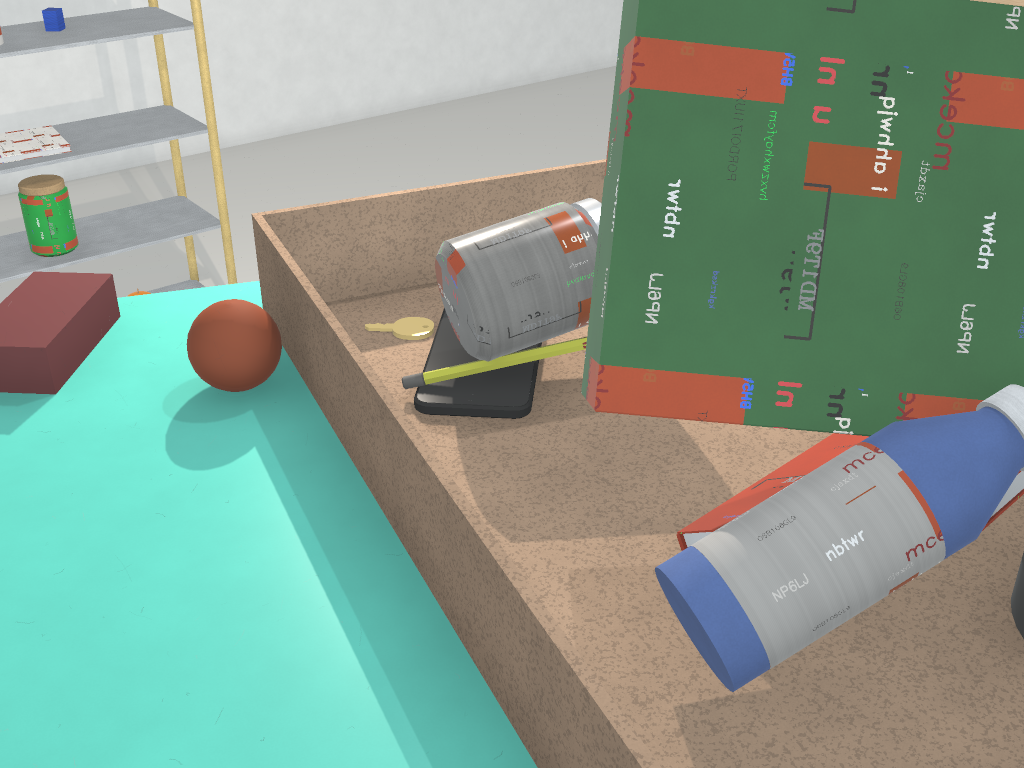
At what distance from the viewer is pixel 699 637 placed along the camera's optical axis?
414mm

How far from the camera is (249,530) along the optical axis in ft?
1.942

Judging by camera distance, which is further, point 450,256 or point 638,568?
point 450,256

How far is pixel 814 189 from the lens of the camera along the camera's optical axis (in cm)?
50.4

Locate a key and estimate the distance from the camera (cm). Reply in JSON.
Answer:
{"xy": [406, 328], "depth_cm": 77.7}

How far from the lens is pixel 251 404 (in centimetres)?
70.2

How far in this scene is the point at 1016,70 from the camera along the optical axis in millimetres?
502

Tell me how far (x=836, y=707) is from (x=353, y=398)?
28.6 cm

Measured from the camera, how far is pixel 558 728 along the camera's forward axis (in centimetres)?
42.5

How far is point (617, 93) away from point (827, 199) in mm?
107

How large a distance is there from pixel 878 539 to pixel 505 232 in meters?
0.341

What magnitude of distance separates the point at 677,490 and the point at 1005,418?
222 millimetres

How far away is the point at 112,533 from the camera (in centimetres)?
59.0

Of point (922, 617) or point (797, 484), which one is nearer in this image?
point (797, 484)

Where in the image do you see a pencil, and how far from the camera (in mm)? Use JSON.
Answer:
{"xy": [494, 363], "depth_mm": 693}

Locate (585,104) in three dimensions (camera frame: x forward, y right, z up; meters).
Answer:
(3.713, 0.237, 0.900)

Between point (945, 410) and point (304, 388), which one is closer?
point (945, 410)

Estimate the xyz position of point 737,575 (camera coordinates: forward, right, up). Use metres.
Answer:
(0.397, 0.078, -0.066)

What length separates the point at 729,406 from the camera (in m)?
0.516
